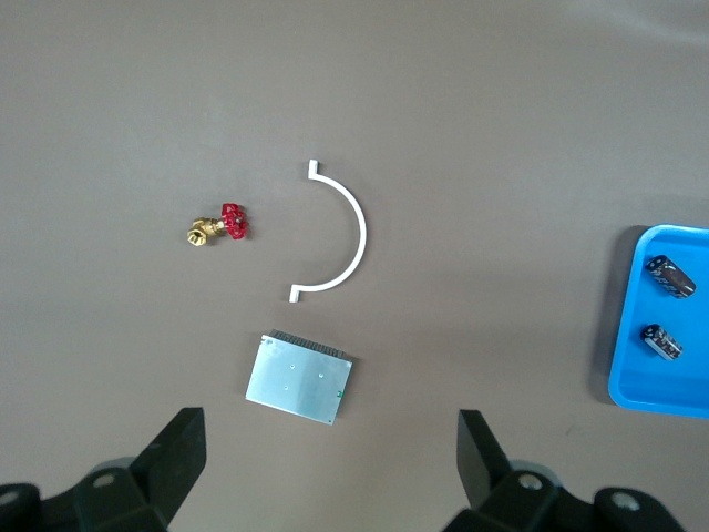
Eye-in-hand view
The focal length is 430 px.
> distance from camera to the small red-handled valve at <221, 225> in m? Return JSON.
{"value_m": 0.583}
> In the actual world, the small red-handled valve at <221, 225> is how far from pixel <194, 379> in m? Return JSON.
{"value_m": 0.237}
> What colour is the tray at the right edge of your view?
The tray is bright blue.
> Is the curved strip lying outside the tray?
Yes, it's outside the tray.
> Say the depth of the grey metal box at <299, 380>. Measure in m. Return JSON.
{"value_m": 0.598}
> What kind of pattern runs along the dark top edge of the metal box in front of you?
The dark edge has a perforated, mesh-like pattern.
